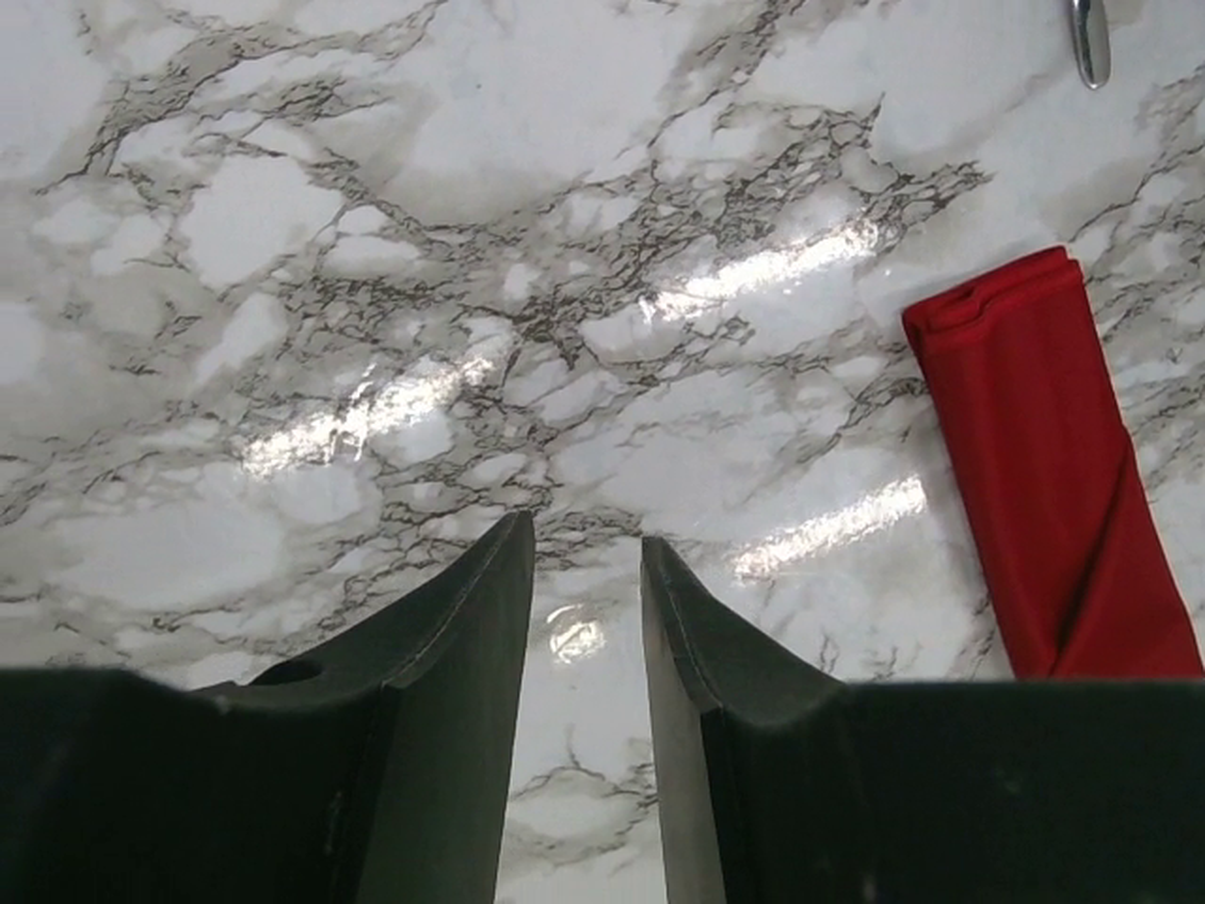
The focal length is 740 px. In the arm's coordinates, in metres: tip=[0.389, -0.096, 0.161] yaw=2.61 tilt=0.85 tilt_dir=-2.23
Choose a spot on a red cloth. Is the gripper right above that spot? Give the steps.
Red cloth: at (1089, 607)
Spot straight below the gripper: (539, 498)
Error right in the image ~ 0.228 m
Error up in the image ~ -0.049 m
Image right, in the arm's axes = (cos(yaw), sin(yaw)) = (cos(2.61), sin(2.61)) = (-0.862, 0.507)
Image up, in the arm's axes = (-sin(yaw), cos(yaw)) = (-0.507, -0.862)
Move = error right * image right + error up * image up = 0.228 * (-0.862, 0.507) + (-0.049) * (-0.507, -0.862) = (-0.172, 0.158) m
New position = tip + move = (0.389, -0.096) + (-0.172, 0.158) = (0.217, 0.062) m
Length of the move = sqrt((-0.172)**2 + 0.158**2) = 0.234 m
Lined up (within 0.02 m)? 0.234 >= 0.02, so no
